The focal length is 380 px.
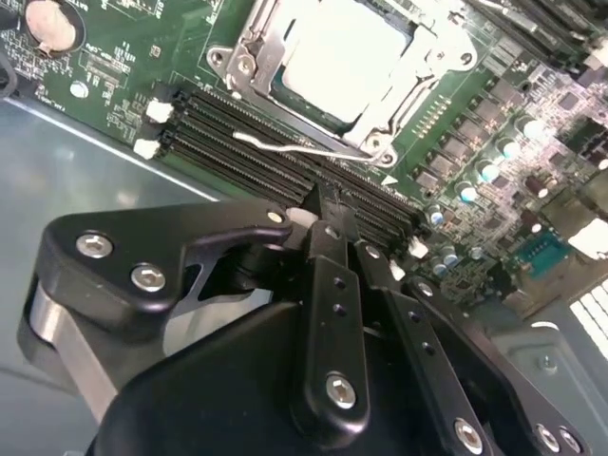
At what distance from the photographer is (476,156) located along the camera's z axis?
18.9 centimetres

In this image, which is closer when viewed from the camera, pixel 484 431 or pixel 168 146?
pixel 484 431

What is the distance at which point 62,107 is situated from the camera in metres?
0.183

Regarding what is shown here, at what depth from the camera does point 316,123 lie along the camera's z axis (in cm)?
18.0

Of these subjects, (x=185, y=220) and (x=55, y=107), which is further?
(x=55, y=107)

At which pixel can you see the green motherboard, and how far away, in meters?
(114, 76), 0.174 meters

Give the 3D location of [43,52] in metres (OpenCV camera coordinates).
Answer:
(-0.117, -0.078, 0.168)

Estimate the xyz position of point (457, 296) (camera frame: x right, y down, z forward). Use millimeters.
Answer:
(101, 46, 245)

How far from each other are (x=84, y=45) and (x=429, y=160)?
169 millimetres

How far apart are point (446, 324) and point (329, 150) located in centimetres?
11.2

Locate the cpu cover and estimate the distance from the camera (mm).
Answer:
[249,47], 159 mm

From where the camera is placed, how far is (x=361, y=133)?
177 mm

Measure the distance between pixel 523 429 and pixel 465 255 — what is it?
0.159 meters

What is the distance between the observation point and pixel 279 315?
0.082 m

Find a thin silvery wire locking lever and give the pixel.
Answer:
(285, 147)

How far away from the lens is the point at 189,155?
191mm

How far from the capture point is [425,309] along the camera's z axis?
10.8cm

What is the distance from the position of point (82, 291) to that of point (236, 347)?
2.9 cm

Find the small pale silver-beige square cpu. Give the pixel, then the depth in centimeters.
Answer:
[346, 58], 15.8 centimeters

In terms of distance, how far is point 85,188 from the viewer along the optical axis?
0.583ft
